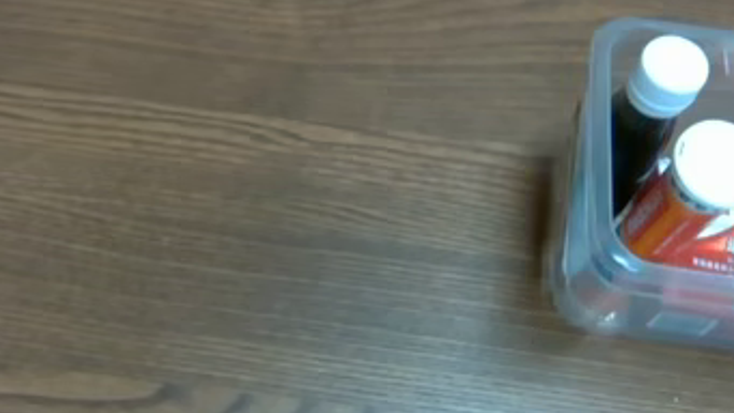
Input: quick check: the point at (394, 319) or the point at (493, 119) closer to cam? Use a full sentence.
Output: Of the two, the point at (394, 319) and the point at (493, 119), the one nearest the camera is the point at (394, 319).
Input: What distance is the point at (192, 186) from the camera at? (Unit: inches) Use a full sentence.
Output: Seen from the camera, the point at (192, 186) lies at a depth of 15.4 inches.
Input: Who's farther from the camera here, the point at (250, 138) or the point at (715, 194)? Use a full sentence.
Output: Seen from the camera, of the point at (250, 138) and the point at (715, 194) the further one is the point at (250, 138).
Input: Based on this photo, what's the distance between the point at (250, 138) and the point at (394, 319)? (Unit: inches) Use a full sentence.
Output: The distance of the point at (250, 138) from the point at (394, 319) is about 5.3 inches.
